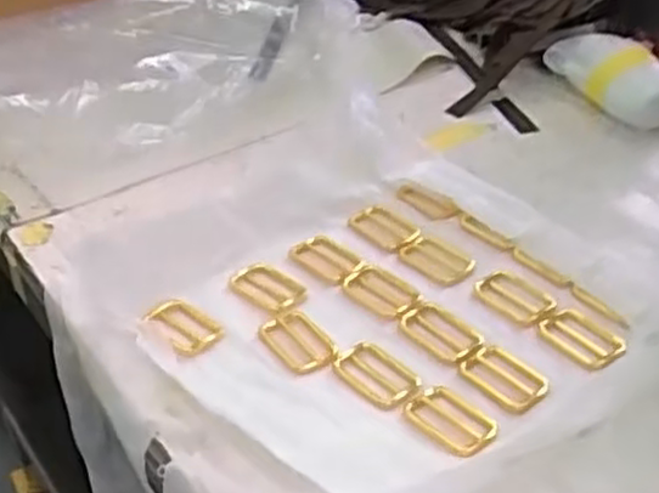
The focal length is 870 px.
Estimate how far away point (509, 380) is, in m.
0.459
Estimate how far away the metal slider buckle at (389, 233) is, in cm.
56.5
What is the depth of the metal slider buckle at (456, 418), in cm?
43.8
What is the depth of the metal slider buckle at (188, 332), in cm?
49.1
